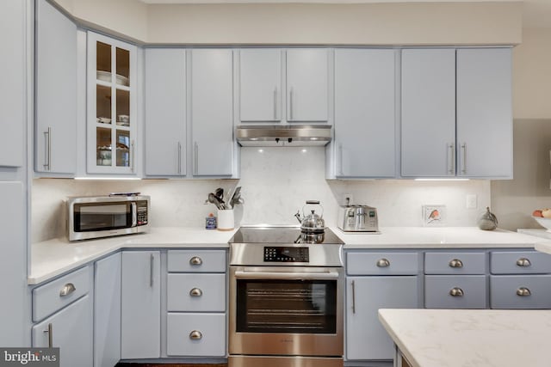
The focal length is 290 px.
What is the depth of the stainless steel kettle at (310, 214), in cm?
223.6
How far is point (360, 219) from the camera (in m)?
2.246
